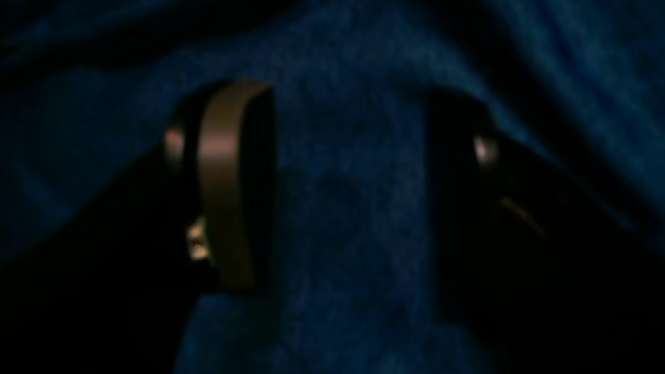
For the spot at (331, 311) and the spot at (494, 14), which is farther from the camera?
The spot at (331, 311)
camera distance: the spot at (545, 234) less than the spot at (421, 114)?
Yes
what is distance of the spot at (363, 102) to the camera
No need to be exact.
124 mm
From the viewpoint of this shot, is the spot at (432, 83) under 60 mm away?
No
